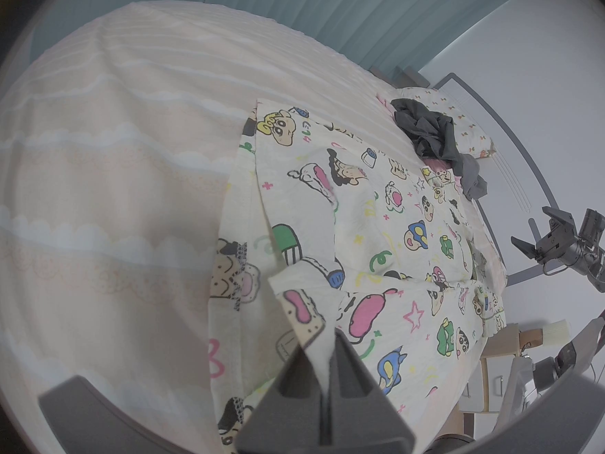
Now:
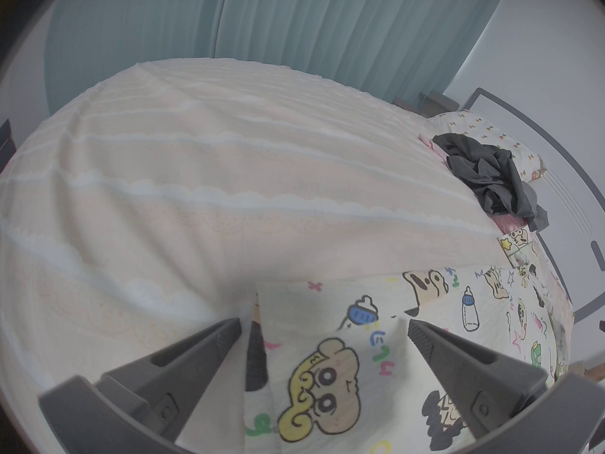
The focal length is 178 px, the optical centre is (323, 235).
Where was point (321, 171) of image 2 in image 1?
[289, 85]
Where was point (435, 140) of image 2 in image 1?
[392, 102]
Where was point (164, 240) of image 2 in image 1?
[205, 87]
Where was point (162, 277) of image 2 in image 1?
[205, 97]
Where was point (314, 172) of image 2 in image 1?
[285, 84]
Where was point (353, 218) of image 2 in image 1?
[304, 106]
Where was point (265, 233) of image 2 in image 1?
[257, 96]
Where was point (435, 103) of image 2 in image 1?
[408, 78]
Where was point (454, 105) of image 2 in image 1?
[425, 83]
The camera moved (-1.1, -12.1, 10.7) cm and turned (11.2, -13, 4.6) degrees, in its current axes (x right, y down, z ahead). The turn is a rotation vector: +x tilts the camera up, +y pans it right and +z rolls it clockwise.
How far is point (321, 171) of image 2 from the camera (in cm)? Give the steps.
Match in image 1: (289, 85)
Lens distortion: too large to triangulate
Estimated depth ≈ 16.6 cm
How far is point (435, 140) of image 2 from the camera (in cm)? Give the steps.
Match in image 1: (392, 102)
Lens distortion: too large to triangulate
Estimated depth ≈ 51.8 cm
